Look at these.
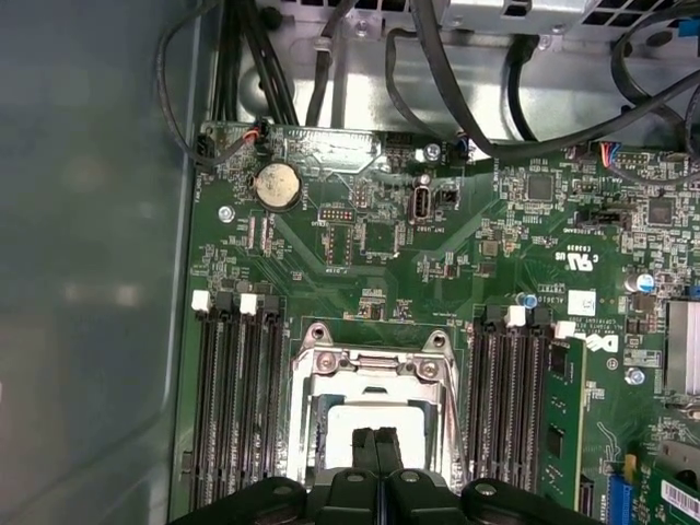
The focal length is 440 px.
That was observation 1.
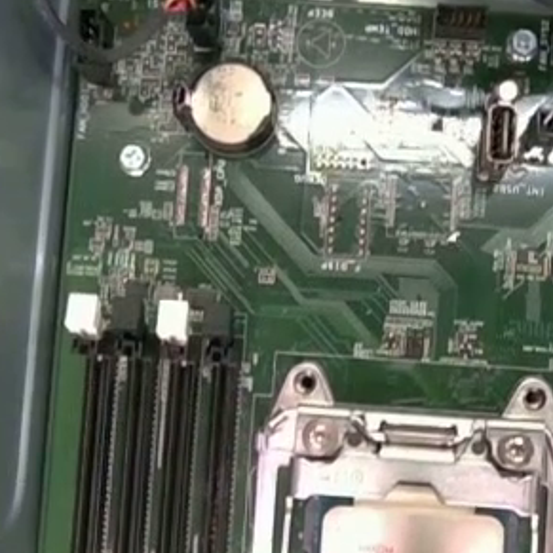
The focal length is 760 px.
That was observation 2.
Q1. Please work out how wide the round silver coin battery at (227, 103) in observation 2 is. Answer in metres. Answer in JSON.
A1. {"answer_m": 0.022}

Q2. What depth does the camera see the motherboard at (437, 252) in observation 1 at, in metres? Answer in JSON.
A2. {"answer_m": 0.203}

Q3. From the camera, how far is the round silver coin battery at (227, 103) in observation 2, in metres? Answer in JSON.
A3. {"answer_m": 0.182}

